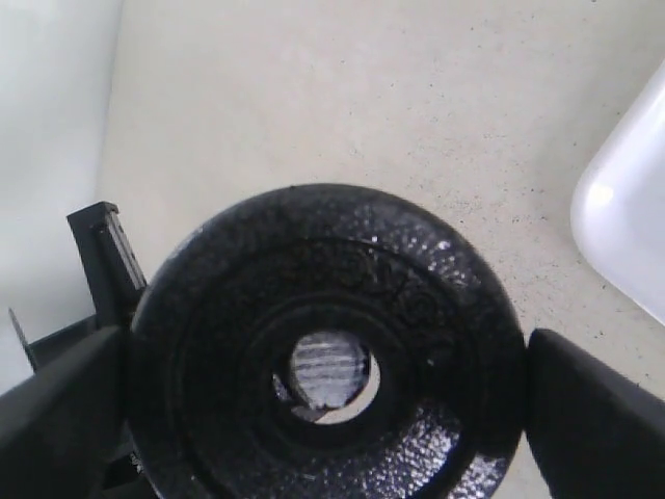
### Distance from camera: which is greater, pixel (51,238) or pixel (480,291)?
pixel (51,238)

### Depth of pixel (588,472) from the viewer?
81mm

### Quick one: pixel (546,292) or pixel (250,397), which is farther out from the camera?
pixel (546,292)

